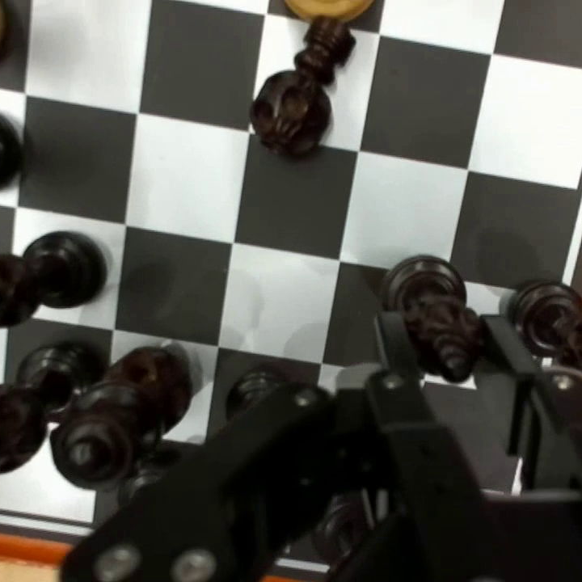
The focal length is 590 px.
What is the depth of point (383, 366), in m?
0.139
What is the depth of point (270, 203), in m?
0.215
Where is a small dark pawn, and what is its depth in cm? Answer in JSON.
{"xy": [55, 277], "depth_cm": 20.3}
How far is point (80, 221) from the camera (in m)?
0.216
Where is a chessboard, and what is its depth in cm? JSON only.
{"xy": [252, 239], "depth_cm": 21.7}
